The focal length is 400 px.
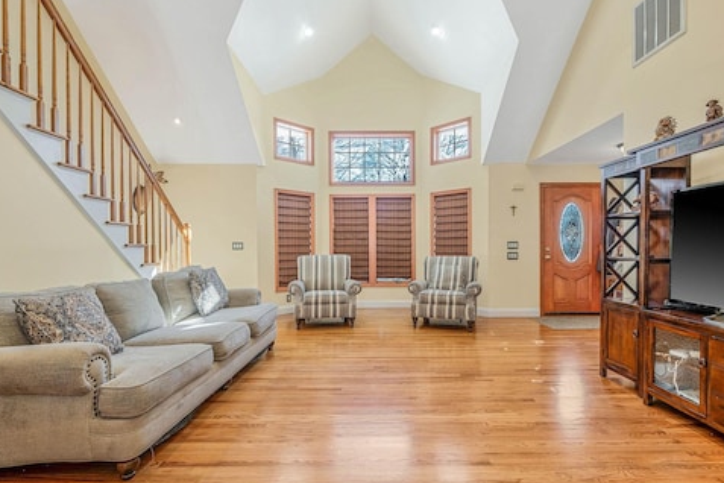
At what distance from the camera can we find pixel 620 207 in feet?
11.4

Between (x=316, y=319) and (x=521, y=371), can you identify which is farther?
(x=316, y=319)

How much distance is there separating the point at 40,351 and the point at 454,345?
359 centimetres

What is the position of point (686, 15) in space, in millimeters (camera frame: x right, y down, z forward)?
(2471, -1710, 2958)

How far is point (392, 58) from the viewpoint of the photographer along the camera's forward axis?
6.77 m

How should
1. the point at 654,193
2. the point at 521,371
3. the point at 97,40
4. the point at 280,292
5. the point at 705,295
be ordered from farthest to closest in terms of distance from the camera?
the point at 280,292 → the point at 97,40 → the point at 521,371 → the point at 654,193 → the point at 705,295

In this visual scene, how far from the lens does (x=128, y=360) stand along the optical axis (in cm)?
232

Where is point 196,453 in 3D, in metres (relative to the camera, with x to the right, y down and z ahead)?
(-0.89, 1.15, 2.20)

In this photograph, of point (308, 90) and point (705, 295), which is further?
point (308, 90)

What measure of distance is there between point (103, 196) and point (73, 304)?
4.39 feet

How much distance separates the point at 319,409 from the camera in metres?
2.74

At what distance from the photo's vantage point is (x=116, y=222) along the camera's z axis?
3.52 meters

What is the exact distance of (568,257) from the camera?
6052 millimetres

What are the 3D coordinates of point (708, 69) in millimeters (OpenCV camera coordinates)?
(2476, -1229, 2771)

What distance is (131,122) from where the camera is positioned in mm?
5440

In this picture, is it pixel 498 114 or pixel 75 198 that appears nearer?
pixel 75 198

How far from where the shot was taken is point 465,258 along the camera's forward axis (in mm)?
5527

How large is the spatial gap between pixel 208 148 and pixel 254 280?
1.98 metres

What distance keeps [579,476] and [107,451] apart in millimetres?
2276

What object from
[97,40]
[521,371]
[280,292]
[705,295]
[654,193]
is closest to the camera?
[705,295]

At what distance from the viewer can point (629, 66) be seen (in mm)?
3650

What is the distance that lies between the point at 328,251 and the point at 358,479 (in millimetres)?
5043

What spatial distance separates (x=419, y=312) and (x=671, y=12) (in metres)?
3.89
